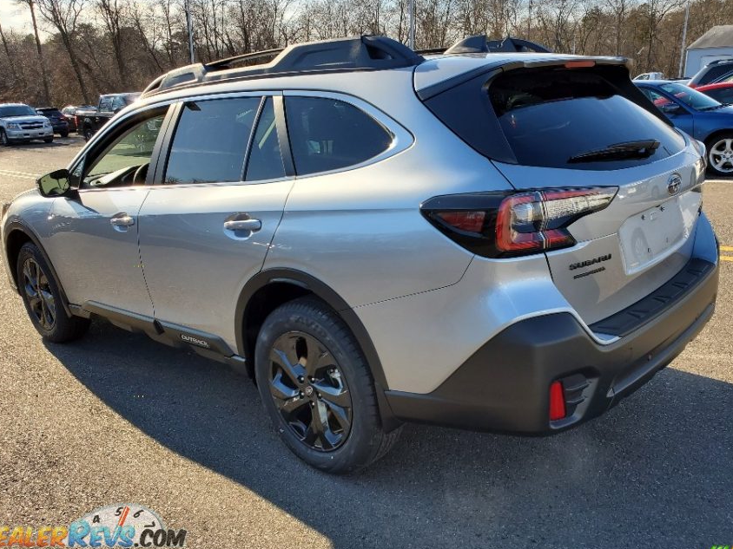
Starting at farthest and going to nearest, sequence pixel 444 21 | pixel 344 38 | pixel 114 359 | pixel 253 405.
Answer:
pixel 444 21, pixel 114 359, pixel 253 405, pixel 344 38

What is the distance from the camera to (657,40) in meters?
75.0

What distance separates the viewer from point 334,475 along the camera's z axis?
292 cm

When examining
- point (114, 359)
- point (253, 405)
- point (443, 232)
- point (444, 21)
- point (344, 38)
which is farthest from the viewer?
point (444, 21)

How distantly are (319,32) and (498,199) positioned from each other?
6125cm

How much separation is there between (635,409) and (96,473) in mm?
2687

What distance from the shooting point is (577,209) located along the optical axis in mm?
2255

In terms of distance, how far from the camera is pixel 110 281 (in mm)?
3820

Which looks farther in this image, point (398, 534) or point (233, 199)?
point (233, 199)

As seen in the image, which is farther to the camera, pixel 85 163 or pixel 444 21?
pixel 444 21

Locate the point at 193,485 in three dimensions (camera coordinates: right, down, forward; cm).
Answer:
(-79, 96, 294)

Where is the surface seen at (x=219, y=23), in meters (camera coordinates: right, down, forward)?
(-13.62, -23.24, 59.59)

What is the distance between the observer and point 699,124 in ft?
33.3

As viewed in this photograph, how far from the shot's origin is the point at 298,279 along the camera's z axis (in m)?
2.70

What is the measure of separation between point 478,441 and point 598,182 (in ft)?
4.68

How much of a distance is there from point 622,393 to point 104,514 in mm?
2202

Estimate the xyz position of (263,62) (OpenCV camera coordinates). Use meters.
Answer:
(-0.60, -1.25, 3.77)

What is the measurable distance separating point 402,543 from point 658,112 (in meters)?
2.38

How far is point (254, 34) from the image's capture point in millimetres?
59317

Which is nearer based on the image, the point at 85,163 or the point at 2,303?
the point at 85,163

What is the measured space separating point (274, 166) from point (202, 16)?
204 feet

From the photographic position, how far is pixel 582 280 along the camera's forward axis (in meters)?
2.29

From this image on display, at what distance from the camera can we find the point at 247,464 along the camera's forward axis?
3.06m
